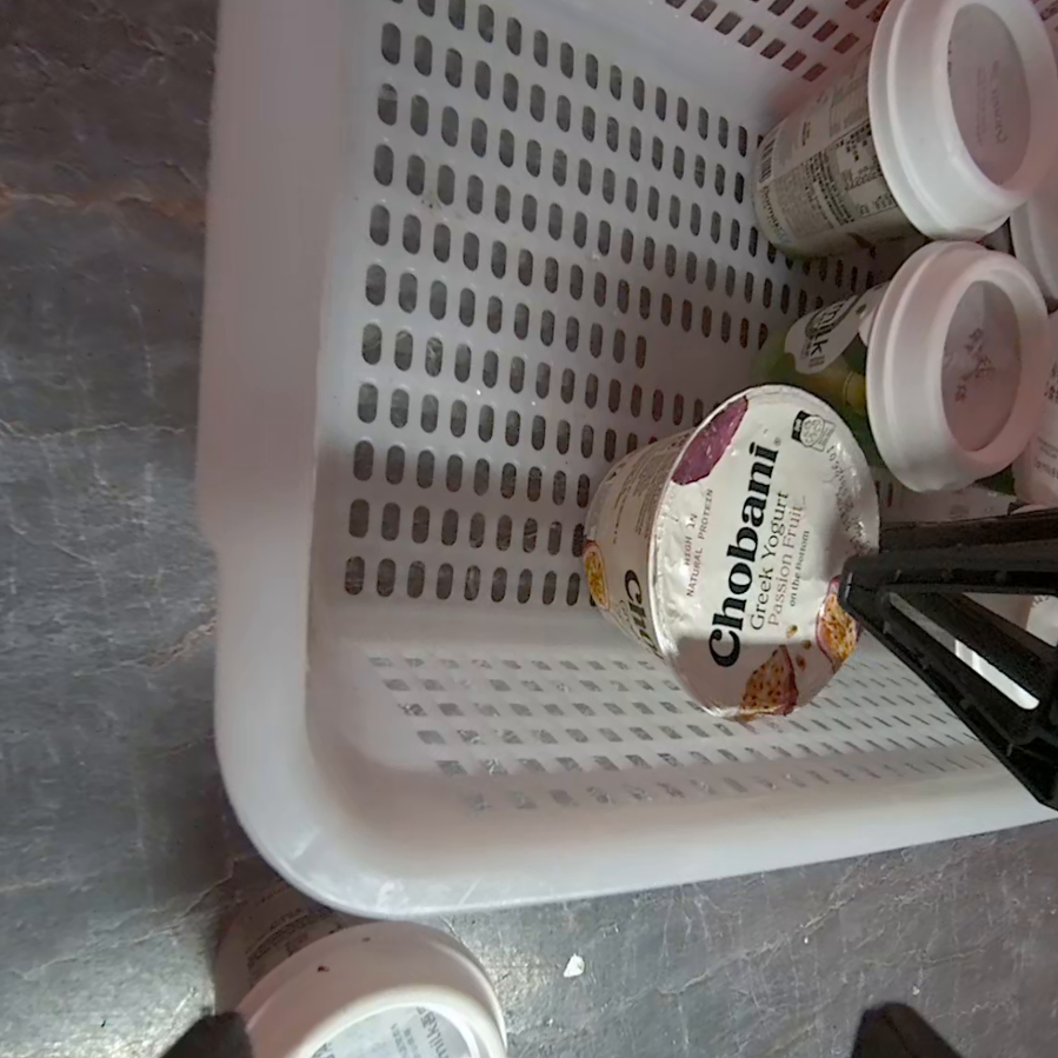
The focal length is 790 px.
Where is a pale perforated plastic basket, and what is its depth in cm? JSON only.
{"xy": [503, 283], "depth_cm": 25.0}
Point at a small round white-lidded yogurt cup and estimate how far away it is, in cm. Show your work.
Position in the image: (918, 145)
Endpoints: (845, 67), (1008, 216)
Size in pixels = sqrt((1008 - 845)^2 + (216 - 67)^2) = 221 px
Actual size ≈ 6.7 cm
Depth = focal length * actual size / size in pixels = 790 * 6.7 / 221 = 24.0 cm
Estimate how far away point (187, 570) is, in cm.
21.8
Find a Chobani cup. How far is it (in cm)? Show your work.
Position in the image: (730, 523)
Endpoints: (648, 648), (852, 440)
Size in pixels = sqrt((852 - 648)^2 + (648 - 440)^2) = 291 px
Actual size ≈ 9.1 cm
Depth = focal length * actual size / size in pixels = 790 * 9.1 / 291 = 24.7 cm
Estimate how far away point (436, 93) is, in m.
0.23
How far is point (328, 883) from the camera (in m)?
0.14
